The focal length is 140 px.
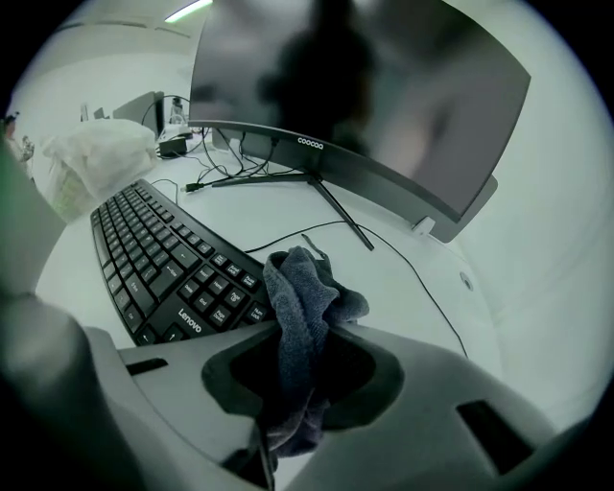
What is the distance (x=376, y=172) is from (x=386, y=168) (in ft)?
0.054

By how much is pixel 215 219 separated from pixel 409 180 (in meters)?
0.309

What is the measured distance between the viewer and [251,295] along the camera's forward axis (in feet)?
0.389

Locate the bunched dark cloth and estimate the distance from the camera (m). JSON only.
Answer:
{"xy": [304, 289], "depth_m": 0.100}

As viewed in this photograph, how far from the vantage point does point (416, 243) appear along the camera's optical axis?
0.984 feet

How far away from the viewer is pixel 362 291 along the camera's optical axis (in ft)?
0.585

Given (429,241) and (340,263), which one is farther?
(429,241)

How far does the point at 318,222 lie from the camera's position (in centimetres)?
24.2

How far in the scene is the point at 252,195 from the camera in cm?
25.3

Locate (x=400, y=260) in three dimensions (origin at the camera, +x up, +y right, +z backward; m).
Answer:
(-0.025, 0.177, -0.240)

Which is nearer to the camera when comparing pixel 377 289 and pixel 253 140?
pixel 377 289

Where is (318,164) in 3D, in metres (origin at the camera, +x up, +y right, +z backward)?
(0.202, 0.033, -0.325)

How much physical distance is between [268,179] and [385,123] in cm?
23.5

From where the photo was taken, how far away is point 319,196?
30.3 cm

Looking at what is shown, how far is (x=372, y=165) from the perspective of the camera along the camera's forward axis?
7.87 inches

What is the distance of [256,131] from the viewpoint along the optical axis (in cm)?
21.1

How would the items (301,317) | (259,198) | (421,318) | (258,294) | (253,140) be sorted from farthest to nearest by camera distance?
(253,140) > (259,198) > (421,318) > (258,294) > (301,317)

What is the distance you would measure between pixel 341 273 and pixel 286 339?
125 mm
